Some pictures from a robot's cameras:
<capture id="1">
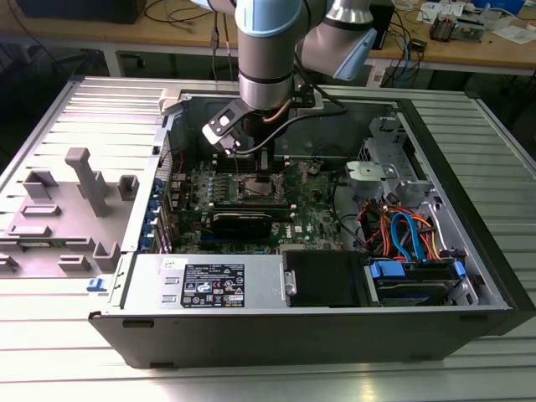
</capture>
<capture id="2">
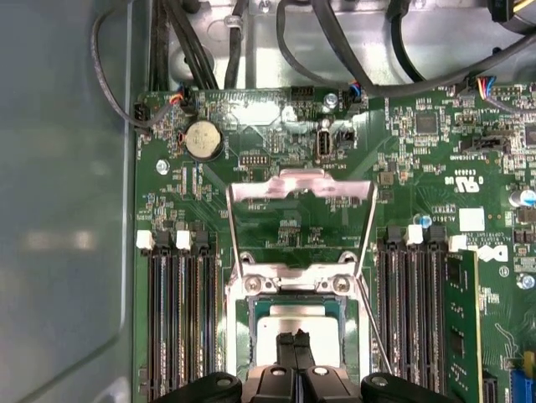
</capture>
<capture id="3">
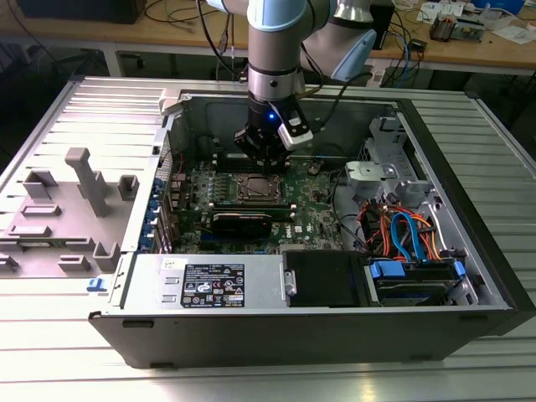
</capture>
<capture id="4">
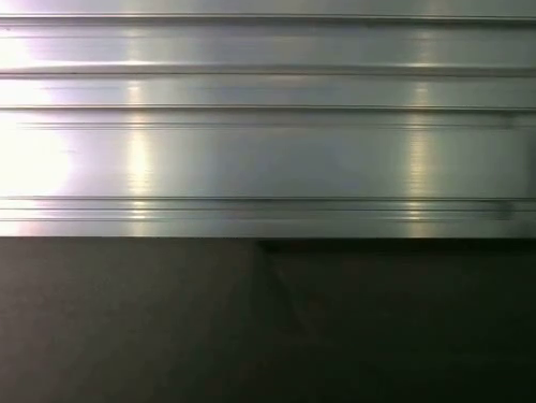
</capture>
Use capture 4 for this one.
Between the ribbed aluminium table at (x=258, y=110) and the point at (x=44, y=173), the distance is 11.0 centimetres.
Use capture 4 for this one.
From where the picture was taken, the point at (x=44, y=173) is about 20.6 centimetres away.
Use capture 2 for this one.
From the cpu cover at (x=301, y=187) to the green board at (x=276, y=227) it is 5.2 centimetres.
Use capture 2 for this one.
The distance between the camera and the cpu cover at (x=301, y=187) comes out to 13.4 centimetres.
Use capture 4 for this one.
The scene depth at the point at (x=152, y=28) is 18.9 centimetres.
